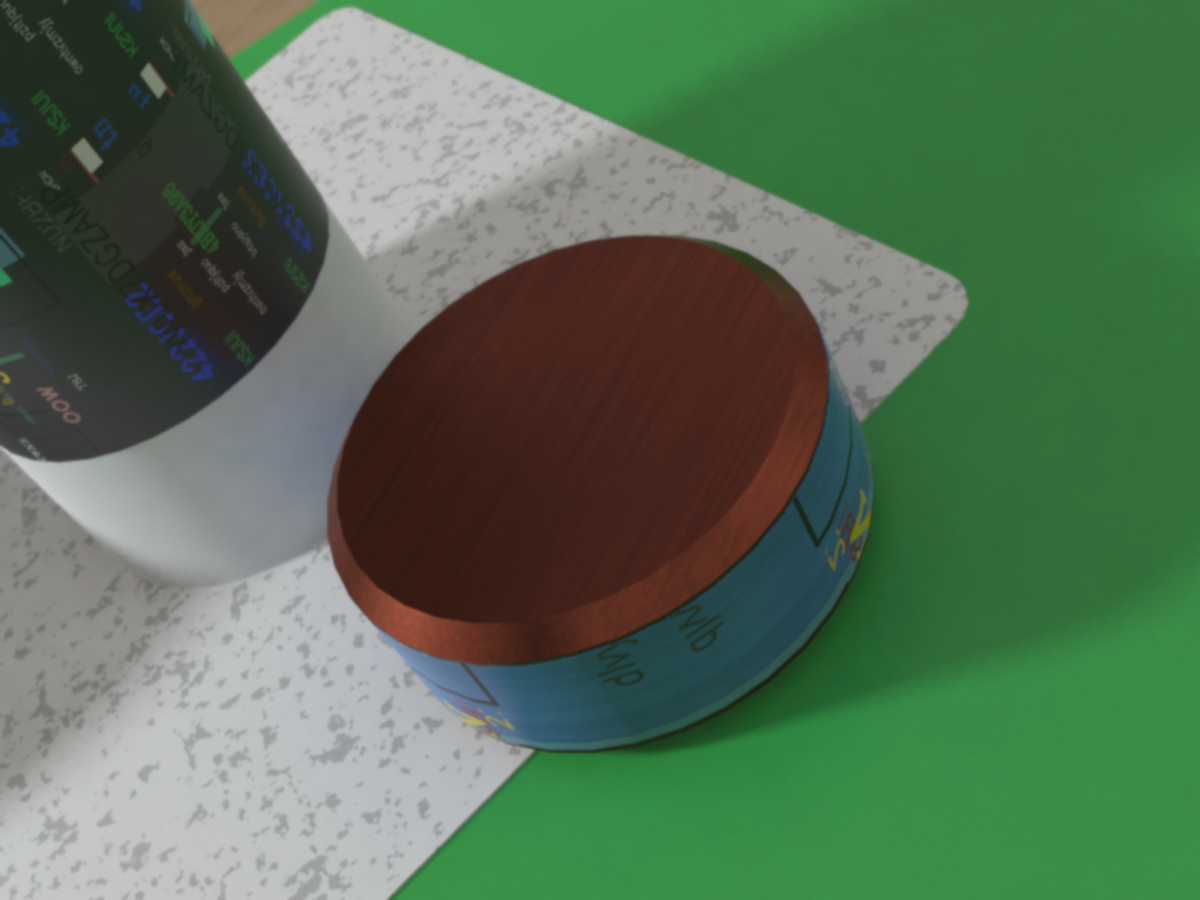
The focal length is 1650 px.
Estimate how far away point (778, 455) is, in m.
0.236
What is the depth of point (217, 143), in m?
0.272
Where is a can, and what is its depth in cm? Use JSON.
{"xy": [605, 493], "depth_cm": 24.3}
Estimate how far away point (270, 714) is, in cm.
28.9
